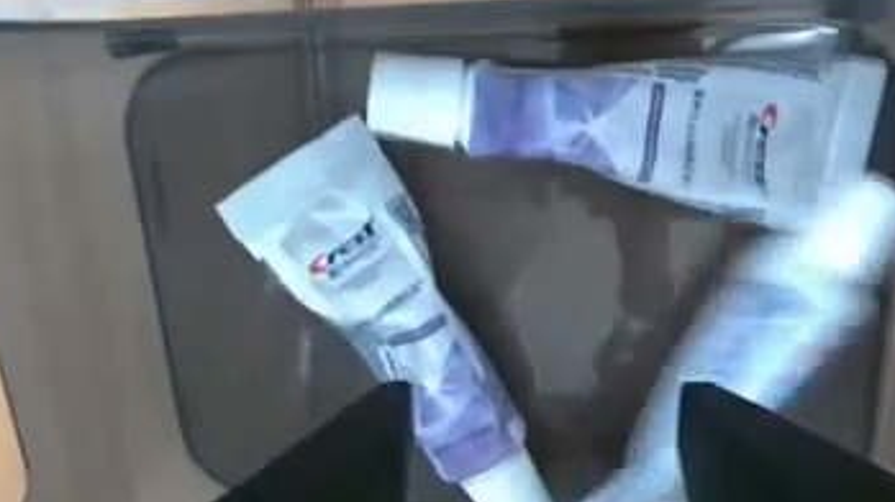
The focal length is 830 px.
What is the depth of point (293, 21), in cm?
18.1
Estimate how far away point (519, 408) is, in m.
0.200
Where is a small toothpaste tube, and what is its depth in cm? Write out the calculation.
Pixel: (734, 137)
Edges: (403, 139), (867, 142)
Apparent size = √((867 - 403)² + (142 - 139)²) = 464 px
Physical size ≈ 9.3 cm
Depth = focal length · physical size / apparent size = 830 · 9.3 / 464 = 16.6 cm
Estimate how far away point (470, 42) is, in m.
0.176
